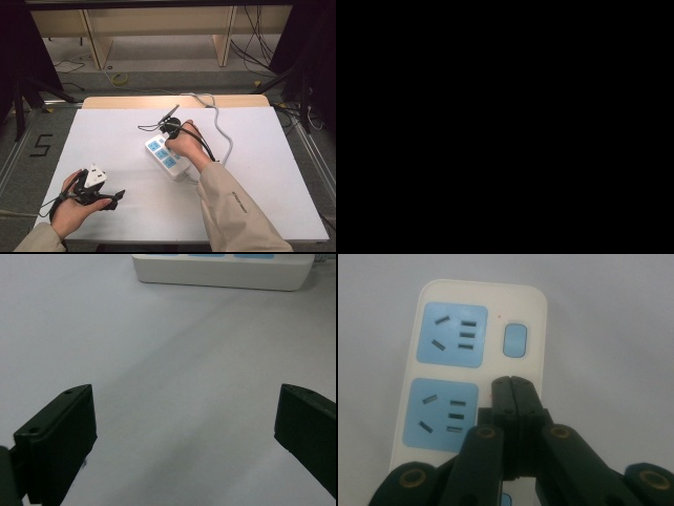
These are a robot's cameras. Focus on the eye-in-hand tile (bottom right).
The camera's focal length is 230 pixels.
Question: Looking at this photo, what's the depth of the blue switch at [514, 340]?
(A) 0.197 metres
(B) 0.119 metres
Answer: (B) 0.119 metres

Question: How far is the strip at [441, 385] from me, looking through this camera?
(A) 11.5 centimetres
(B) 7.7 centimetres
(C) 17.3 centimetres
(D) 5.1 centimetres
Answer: (A) 11.5 centimetres

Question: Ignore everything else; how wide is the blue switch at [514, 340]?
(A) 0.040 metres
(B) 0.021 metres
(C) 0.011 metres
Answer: (C) 0.011 metres

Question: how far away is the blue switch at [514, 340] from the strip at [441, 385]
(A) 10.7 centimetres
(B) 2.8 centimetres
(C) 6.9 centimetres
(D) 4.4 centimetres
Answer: (D) 4.4 centimetres

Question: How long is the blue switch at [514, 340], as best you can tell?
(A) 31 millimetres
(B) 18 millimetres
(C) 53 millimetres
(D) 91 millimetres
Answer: (B) 18 millimetres

